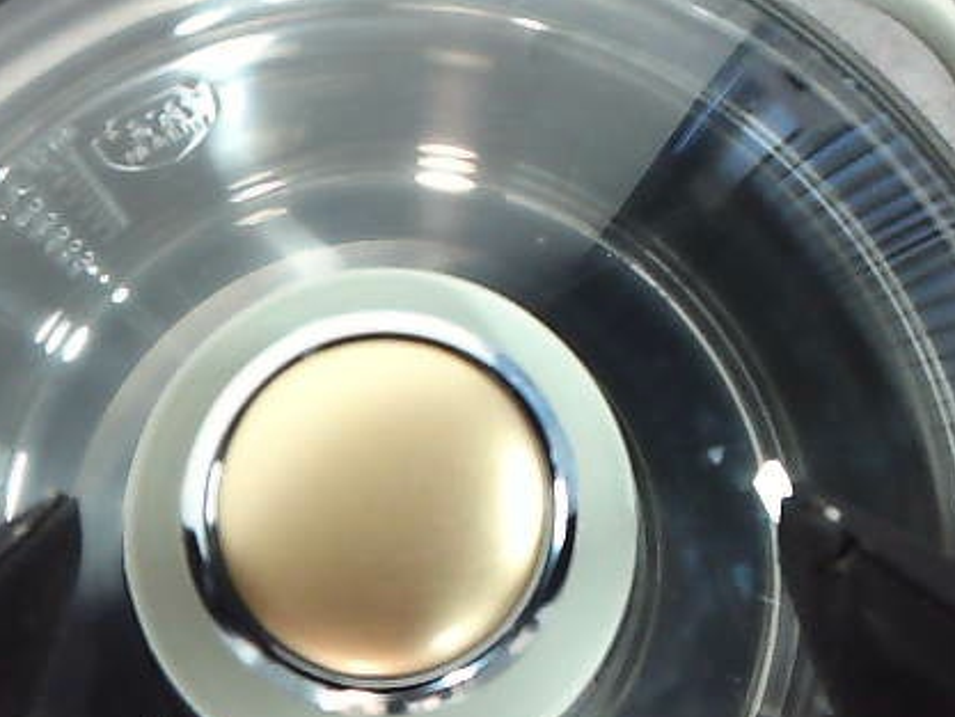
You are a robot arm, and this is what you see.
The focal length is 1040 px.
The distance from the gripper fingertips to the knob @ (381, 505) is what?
0.011 metres
